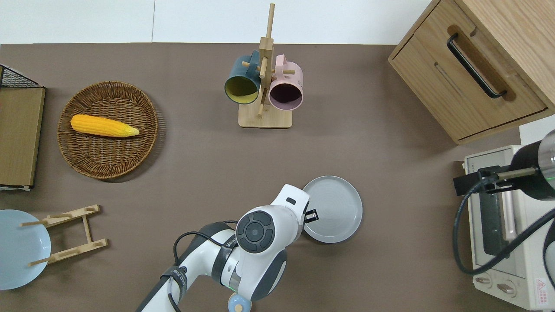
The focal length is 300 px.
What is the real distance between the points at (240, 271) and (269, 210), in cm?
11.8
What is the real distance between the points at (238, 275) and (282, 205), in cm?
17.2
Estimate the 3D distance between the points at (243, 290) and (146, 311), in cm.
16.2
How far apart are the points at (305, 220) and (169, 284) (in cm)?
33.9
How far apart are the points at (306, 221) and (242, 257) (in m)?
0.245
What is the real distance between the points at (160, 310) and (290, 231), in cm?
24.7
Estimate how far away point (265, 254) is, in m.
0.500
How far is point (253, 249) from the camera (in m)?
0.497
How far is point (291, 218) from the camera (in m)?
0.601
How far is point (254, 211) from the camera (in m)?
0.521
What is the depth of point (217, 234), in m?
0.576
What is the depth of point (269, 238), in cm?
49.7
